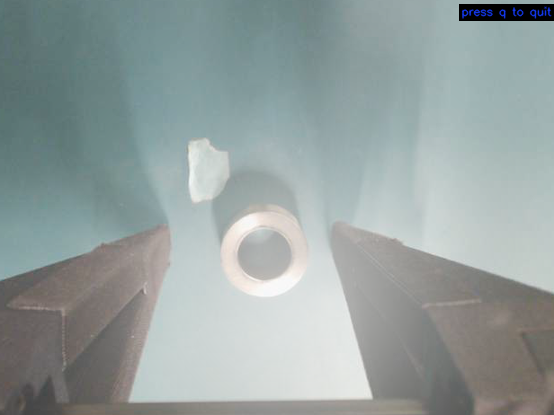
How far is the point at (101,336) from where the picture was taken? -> Measured from the camera, the point at (101,336) is 5.1 inches away.
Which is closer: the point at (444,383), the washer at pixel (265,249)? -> Out of the point at (444,383) and the washer at pixel (265,249), closest to the camera is the point at (444,383).
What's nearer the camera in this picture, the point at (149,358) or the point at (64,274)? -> Between the point at (149,358) and the point at (64,274), the one closer to the camera is the point at (64,274).
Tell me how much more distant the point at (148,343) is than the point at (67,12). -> From the viewpoint, the point at (148,343) is farther than the point at (67,12) by approximately 1.0 inches.
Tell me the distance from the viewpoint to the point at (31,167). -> Along the camera's viewing axis, the point at (31,167) is 7.1 inches out.
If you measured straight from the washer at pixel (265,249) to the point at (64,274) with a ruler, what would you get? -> Taking depth into account, the washer at pixel (265,249) and the point at (64,274) are 3.3 inches apart.
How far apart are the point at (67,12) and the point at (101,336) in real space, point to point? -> The real-world distance between the point at (67,12) and the point at (101,336) is approximately 3.9 inches.
